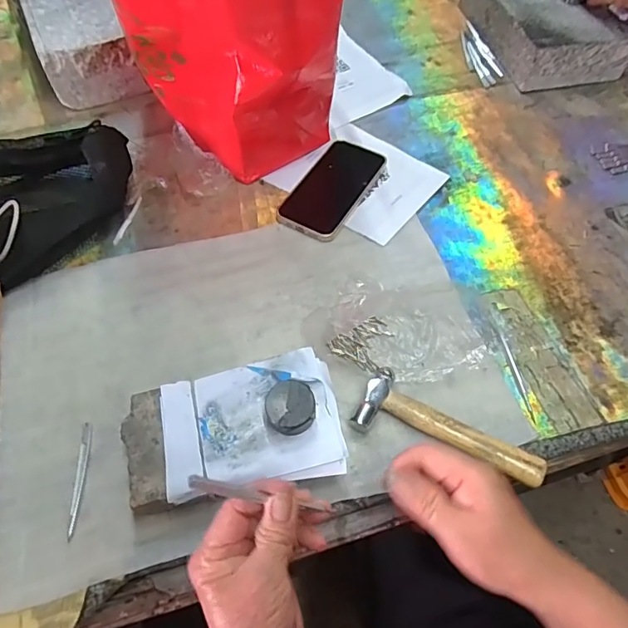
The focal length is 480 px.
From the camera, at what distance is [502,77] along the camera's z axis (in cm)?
66.5

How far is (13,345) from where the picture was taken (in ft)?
1.479

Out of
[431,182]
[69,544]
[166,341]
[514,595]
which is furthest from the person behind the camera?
[431,182]

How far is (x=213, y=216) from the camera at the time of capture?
542 millimetres

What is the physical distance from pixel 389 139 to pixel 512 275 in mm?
231

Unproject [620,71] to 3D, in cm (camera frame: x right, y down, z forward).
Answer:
(42.4, -33.5, 66.6)

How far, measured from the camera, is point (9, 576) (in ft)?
1.159

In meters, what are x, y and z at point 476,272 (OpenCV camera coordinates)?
(0.171, -0.044, 0.507)

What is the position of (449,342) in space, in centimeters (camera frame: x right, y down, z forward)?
(12.9, 2.7, 45.8)

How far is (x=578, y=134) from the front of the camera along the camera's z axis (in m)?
0.611

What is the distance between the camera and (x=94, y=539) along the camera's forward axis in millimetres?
370

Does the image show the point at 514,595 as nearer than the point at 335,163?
Yes

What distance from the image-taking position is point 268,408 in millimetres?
368

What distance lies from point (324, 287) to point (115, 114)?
0.372 m

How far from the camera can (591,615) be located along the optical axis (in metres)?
0.271

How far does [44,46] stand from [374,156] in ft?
1.315

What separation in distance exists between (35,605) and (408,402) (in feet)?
1.046

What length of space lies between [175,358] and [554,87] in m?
0.616

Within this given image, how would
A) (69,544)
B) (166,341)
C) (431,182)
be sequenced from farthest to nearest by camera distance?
(431,182) → (166,341) → (69,544)

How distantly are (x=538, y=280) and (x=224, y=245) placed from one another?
332 millimetres

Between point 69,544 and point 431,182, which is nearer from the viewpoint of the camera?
point 69,544

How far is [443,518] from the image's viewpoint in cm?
29.3

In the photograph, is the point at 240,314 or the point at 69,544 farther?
the point at 240,314
